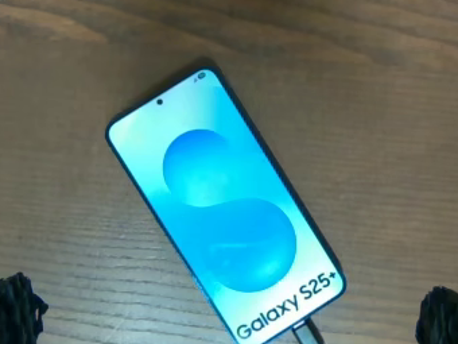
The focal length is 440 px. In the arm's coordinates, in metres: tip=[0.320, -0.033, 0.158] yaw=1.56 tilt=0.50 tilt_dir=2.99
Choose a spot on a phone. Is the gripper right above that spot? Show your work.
Phone: pixel (193, 153)
Going straight down, the gripper lands at: (204, 228)
Offset right in the picture ~ -0.006 m
Offset up in the picture ~ 0.043 m
Picture right, in the arm's axes = (cos(yaw), sin(yaw)) = (cos(1.56), sin(1.56)) = (0.011, 1.000)
Picture up, in the arm's axes = (-sin(yaw), cos(yaw)) = (-1.000, 0.011)
Move = offset right * picture right + offset up * picture up = -0.006 * (0.011, 1.000) + 0.043 * (-1.000, 0.011) = (-0.043, -0.006) m
New position = tip + move = (0.320, -0.033) + (-0.043, -0.006) = (0.277, -0.039) m
Length of the move = sqrt((-0.043)**2 + (-0.006)**2) = 0.043 m
Lined up (within 0.02 m)? 0.043 >= 0.02, so no
